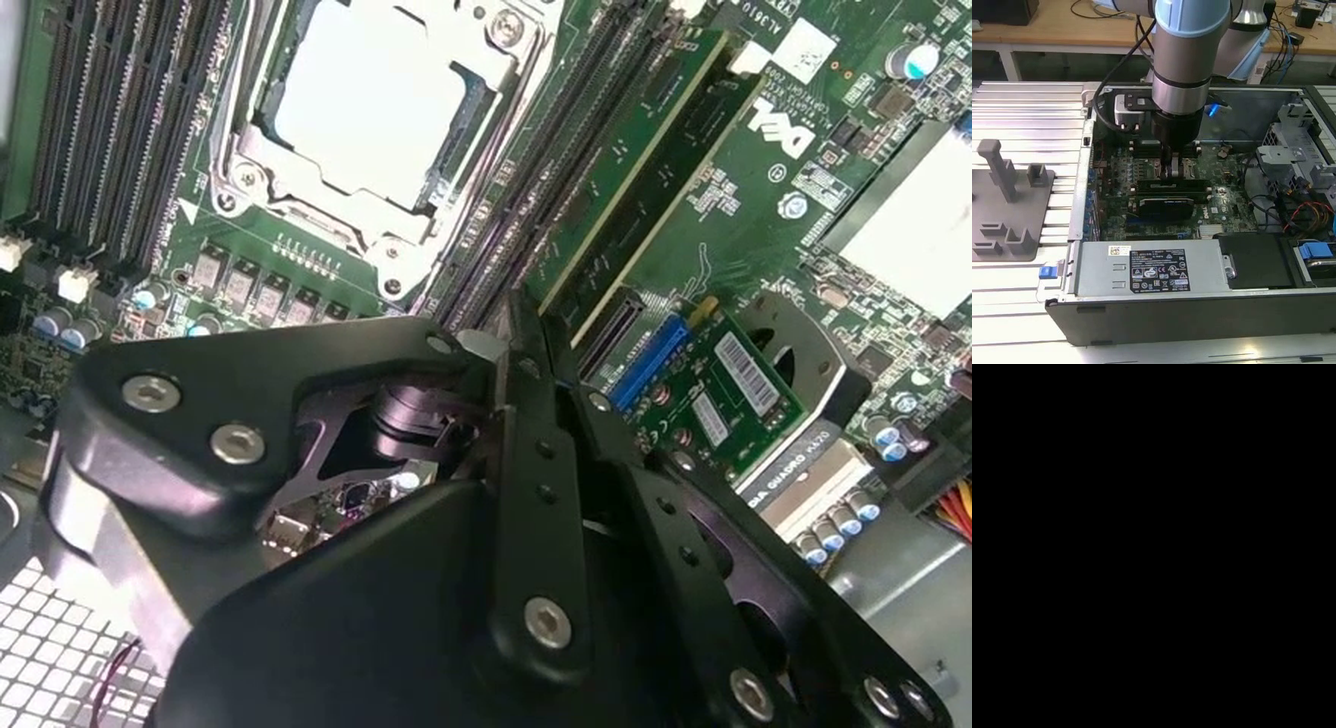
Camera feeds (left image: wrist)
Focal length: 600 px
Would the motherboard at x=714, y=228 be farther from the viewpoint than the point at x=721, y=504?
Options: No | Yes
Yes
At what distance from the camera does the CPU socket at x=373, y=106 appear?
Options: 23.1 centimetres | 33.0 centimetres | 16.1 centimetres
16.1 centimetres
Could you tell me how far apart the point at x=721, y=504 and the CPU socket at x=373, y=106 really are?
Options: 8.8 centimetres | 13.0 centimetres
13.0 centimetres
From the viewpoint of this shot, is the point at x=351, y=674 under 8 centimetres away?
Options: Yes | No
Yes
